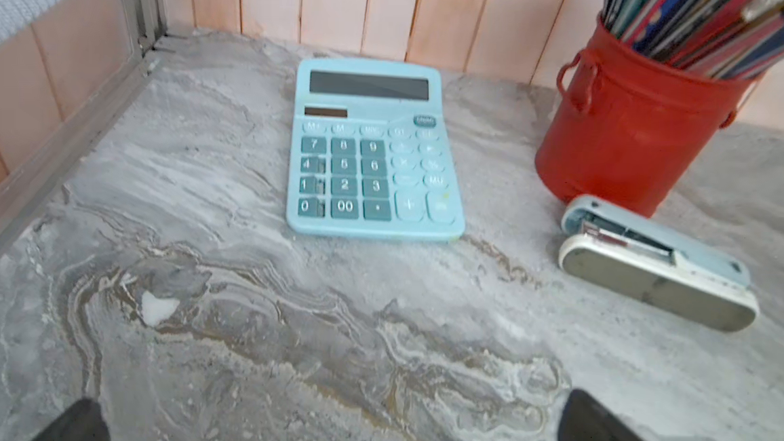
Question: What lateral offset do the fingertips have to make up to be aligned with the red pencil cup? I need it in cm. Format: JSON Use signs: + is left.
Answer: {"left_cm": -18.7}

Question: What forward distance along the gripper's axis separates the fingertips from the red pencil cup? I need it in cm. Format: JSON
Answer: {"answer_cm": 19.5}

